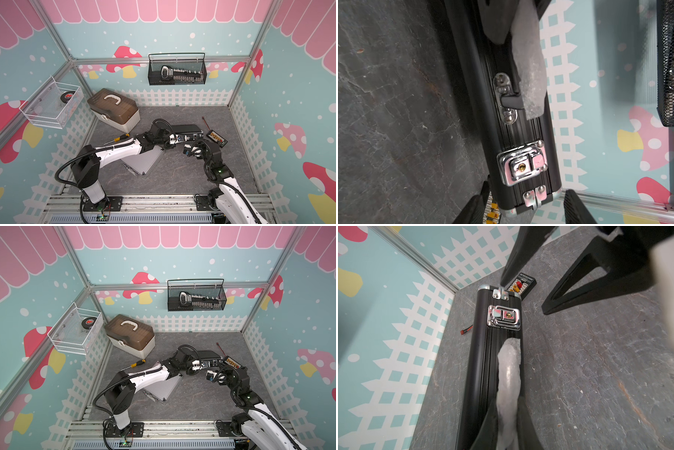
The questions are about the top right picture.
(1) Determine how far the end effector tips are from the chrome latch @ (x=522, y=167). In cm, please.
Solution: 3.3
